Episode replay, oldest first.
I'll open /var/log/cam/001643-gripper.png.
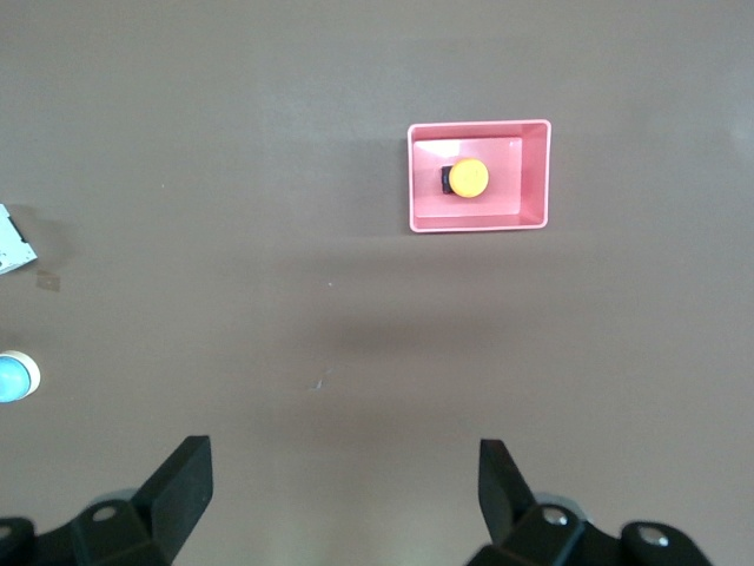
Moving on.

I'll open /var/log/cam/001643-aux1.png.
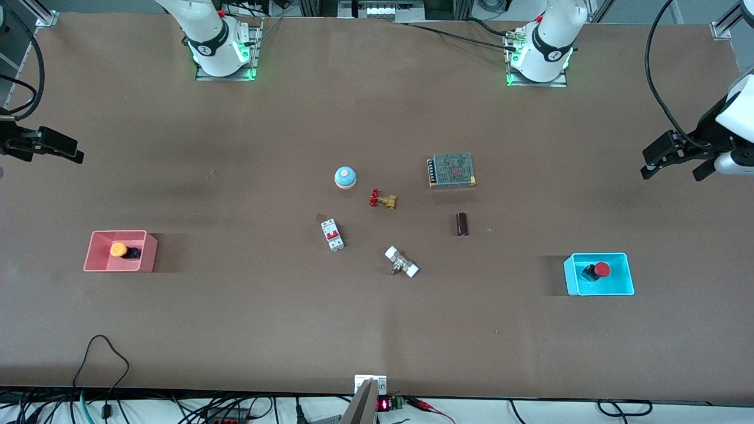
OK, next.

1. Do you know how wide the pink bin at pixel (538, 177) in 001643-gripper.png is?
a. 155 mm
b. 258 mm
a.
